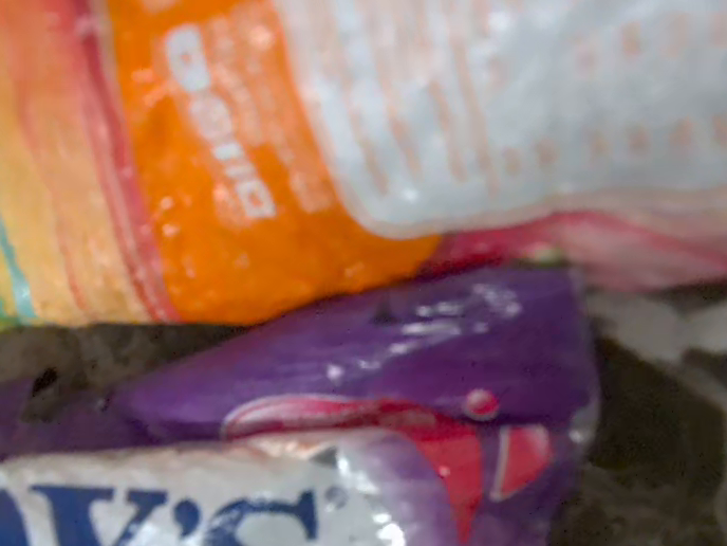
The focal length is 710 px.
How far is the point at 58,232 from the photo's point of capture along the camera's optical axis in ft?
0.263

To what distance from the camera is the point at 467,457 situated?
0.070m

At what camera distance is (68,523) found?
8.2 cm

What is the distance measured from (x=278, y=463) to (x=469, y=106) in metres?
0.040

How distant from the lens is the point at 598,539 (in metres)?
0.088

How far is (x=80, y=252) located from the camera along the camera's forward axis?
0.080 meters

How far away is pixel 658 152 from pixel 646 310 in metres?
0.039

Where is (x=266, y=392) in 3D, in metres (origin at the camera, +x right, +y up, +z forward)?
(-0.011, -0.013, 0.078)

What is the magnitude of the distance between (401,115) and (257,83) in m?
0.013

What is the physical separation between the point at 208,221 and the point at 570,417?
0.133ft

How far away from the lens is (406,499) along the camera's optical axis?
0.070m

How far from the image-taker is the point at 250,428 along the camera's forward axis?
8.0 cm

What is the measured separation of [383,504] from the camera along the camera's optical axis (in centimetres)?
7.1

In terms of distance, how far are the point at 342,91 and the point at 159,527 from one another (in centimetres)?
4.9

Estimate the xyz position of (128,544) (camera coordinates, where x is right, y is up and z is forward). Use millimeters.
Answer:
(-27, -29, 79)

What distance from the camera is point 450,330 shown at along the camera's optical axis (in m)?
0.069

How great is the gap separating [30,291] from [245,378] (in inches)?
1.14

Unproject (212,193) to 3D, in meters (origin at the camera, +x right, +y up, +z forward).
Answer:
(-0.014, 0.006, 0.070)
